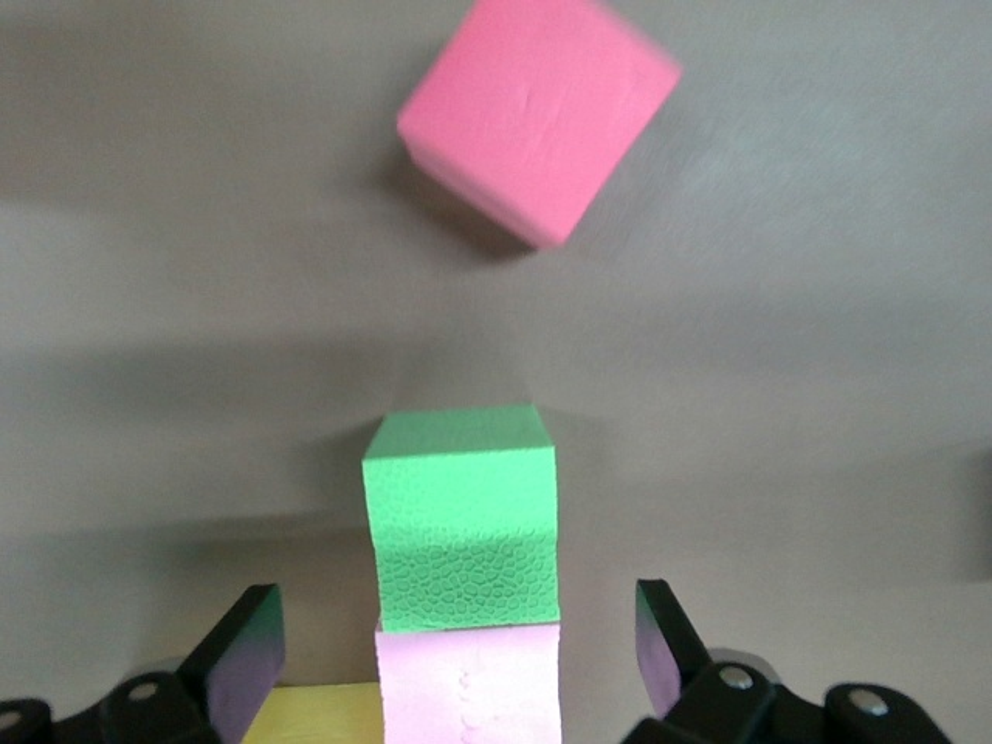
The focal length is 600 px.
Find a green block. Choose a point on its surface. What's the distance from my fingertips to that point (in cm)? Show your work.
Where the fingertips would meet: pixel (460, 592), depth ≈ 16.4 cm
Green block: pixel (459, 481), depth ≈ 18.3 cm
Forward = object depth − fingertip depth = 18.3 − 16.4 = 1.9 cm
Right of the fingertips ≈ -0.1 cm
Down from the fingertips ≈ -2.7 cm
Distance = √(forward² + right² + down²) = √(1.9² + (-0.1)² + (-2.7)²) = 3.3 cm
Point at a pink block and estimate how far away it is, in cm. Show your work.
Location: (529, 109)
Edges: (450, 42), (617, 161)
Apparent size = √((617 − 450)² + (161 − 42)²) = 205 px
True size ≈ 5.7 cm
Depth = focal length × true size / apparent size = 600 × 5.7 / 205 = 16.7 cm
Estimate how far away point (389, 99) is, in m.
0.22
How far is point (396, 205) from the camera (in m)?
0.22
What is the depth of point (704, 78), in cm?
22.3
